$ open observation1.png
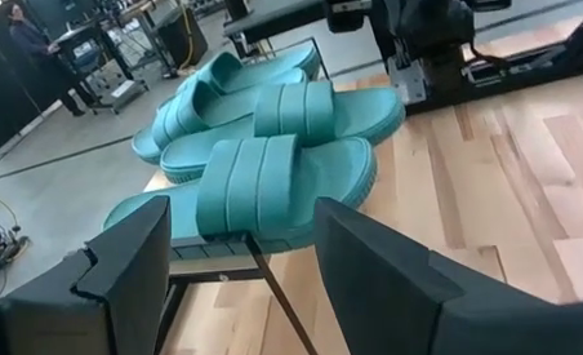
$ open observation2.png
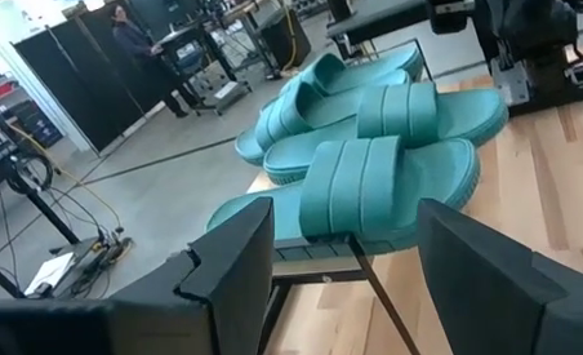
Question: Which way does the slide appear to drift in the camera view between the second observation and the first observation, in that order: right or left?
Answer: left

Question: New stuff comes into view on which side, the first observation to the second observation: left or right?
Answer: left

